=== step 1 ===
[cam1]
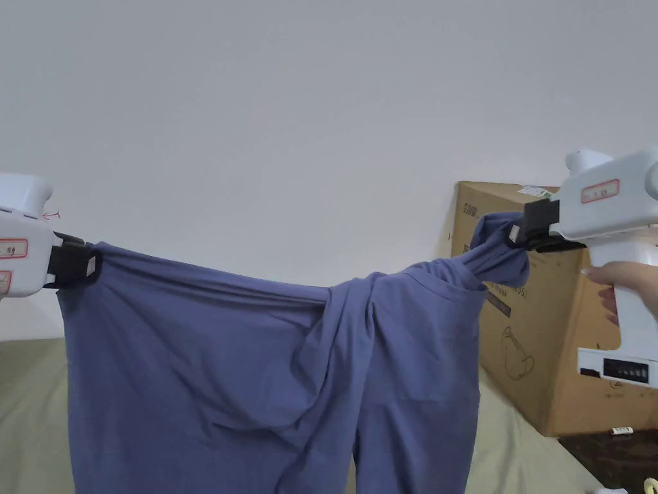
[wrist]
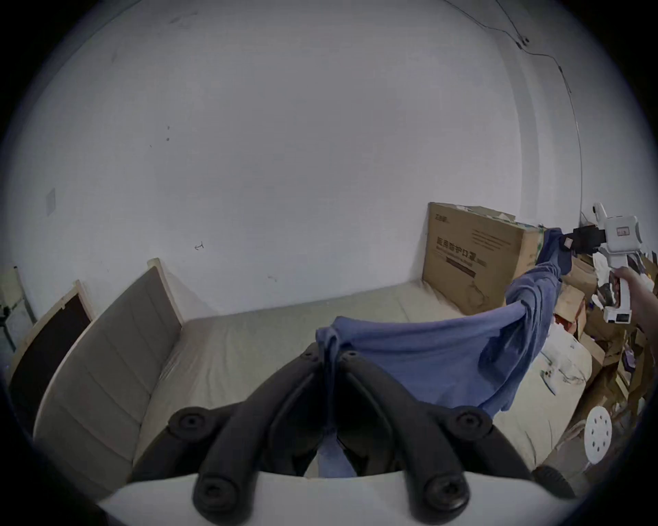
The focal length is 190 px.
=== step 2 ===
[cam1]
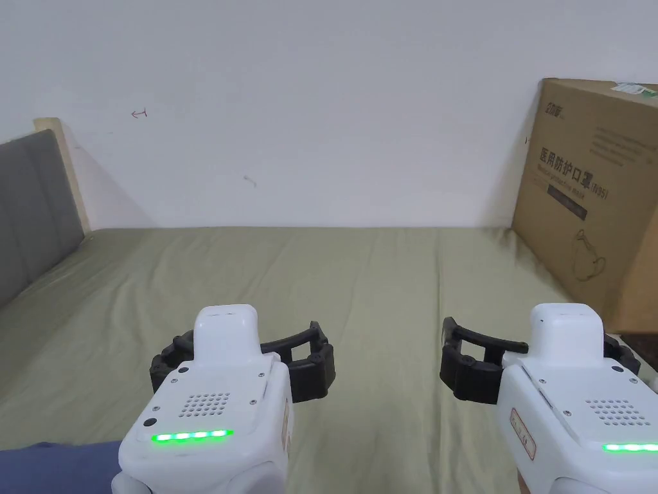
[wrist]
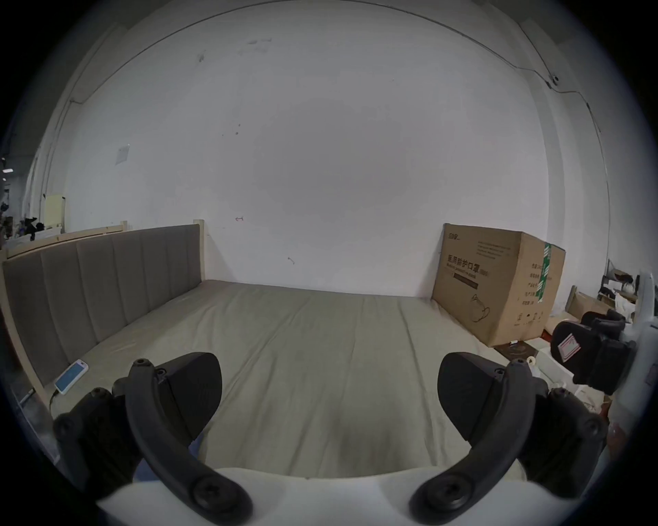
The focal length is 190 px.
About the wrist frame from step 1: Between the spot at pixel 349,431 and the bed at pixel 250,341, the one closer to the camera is the spot at pixel 349,431.
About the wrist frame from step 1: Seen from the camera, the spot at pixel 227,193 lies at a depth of 756 mm.
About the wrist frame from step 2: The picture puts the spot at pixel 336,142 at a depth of 977 mm.
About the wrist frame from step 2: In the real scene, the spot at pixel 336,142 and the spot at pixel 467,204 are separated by 927 mm, point to point.
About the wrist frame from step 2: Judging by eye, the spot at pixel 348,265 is 1136 mm from the camera.
